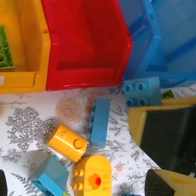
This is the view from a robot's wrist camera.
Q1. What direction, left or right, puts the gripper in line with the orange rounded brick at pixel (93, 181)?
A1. right

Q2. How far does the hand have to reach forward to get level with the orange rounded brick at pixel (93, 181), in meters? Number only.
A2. 0.130

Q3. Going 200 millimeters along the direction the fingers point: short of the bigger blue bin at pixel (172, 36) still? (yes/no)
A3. yes

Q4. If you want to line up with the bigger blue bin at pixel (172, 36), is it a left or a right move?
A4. right

